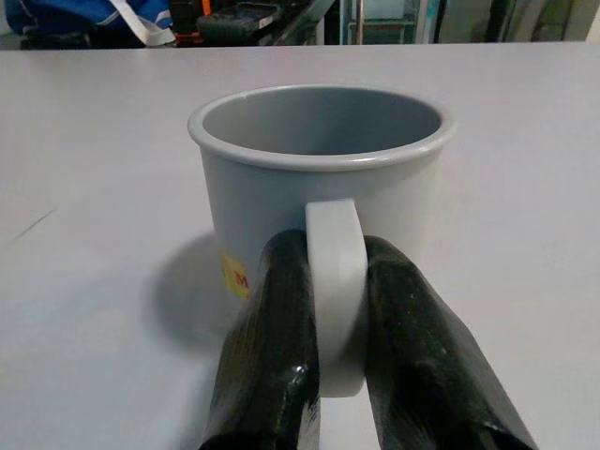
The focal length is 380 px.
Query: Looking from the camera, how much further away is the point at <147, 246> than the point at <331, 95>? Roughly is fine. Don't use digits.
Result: four centimetres
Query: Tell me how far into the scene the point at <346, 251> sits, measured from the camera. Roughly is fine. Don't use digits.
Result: eight centimetres
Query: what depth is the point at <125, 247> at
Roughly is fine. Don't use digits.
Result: twenty-one centimetres
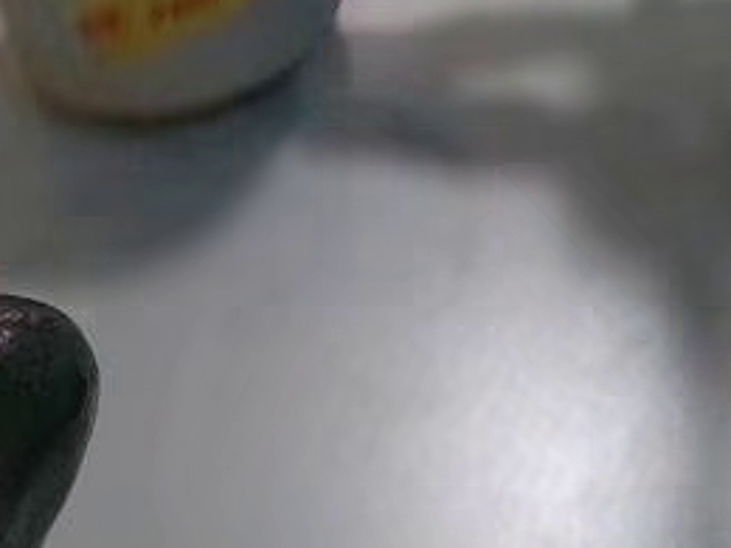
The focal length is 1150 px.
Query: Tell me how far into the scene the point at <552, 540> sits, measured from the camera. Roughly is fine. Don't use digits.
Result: nineteen centimetres
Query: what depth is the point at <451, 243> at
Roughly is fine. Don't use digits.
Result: twenty-three centimetres
